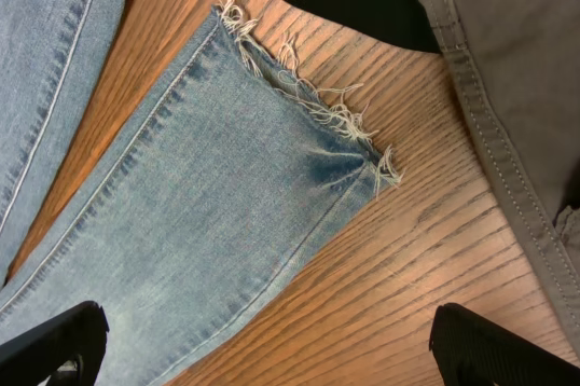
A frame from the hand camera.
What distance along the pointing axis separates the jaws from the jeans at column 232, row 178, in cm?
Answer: 13.2 cm
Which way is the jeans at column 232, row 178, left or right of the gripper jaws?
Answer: left
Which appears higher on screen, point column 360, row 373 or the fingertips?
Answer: the fingertips
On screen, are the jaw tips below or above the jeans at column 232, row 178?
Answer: below
